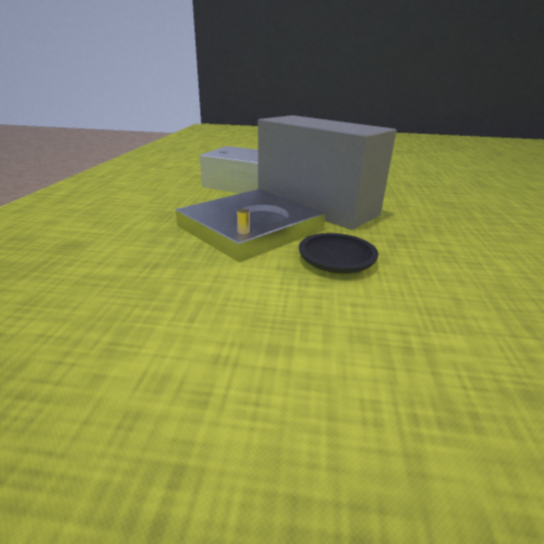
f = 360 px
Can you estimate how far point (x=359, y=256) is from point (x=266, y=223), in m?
0.070

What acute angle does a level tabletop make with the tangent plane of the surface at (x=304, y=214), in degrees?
1

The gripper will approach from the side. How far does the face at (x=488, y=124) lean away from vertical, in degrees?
0

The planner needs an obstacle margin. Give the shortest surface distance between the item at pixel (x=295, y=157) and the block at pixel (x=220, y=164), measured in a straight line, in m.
0.005

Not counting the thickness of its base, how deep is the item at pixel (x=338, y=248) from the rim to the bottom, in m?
0.007

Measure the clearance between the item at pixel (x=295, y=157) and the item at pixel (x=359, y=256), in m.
0.030

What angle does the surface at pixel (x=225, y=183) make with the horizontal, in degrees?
90

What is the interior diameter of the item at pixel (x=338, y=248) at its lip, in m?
0.045

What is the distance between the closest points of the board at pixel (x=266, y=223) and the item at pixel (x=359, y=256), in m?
0.014

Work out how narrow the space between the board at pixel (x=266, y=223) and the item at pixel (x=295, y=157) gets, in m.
0.008

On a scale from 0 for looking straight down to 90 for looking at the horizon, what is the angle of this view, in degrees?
60

